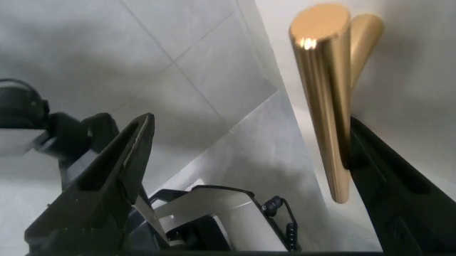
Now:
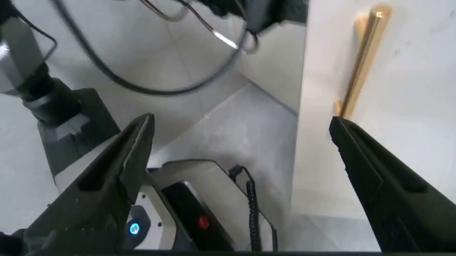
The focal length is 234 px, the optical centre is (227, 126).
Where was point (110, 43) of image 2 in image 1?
[111, 67]
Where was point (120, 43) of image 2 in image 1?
[122, 66]
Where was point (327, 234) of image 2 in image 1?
out of view
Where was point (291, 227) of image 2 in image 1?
out of view
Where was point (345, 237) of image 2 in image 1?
out of view
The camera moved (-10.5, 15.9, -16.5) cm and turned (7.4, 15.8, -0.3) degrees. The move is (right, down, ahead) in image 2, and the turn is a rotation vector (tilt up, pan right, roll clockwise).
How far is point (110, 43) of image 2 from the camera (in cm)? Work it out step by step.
In image 1: (111, 67)
Lens distortion: small
With the camera's turn undone = (111, 67) rotated by (-7.4, -15.8, 0.3) degrees = (20, 89)
Disparity in x = 20 − 110 = -90 px
Pixels from centre = 20 − 227 = -207 px
Depth = (focal length × move right − pixels from centre × move ahead) ÷ disparity = (234 × (-10.5) − (-207) × (-16.5)) ÷ (-90) = (-2457 − 3415.5) ÷ (-90) = -5872.5 ÷ (-90) = 65.2 cm
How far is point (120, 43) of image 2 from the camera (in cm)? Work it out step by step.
In image 1: (122, 66)
Lens distortion: small
With the camera's turn undone = (122, 66) rotated by (-7.4, -15.8, 0.3) degrees = (36, 89)
Disparity in x = 36 − 120 = -84 px
Pixels from centre = 36 − 227 = -191 px
Depth = (focal length × move right − pixels from centre × move ahead) ÷ disparity = (234 × (-10.5) − (-191) × (-16.5)) ÷ (-84) = (-2457 − 3151.5) ÷ (-84) = -5608.5 ÷ (-84) = 66.8 cm
